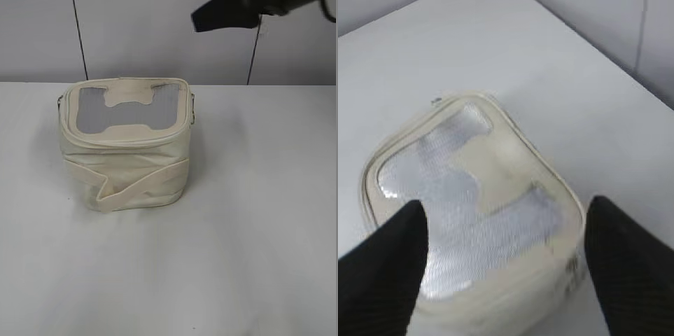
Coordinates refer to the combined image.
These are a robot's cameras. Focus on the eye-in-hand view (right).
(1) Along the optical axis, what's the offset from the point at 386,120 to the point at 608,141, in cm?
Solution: -9.8
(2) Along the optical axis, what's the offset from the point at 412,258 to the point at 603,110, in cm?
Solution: 30.4
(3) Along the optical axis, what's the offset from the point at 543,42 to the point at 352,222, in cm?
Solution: -7.6
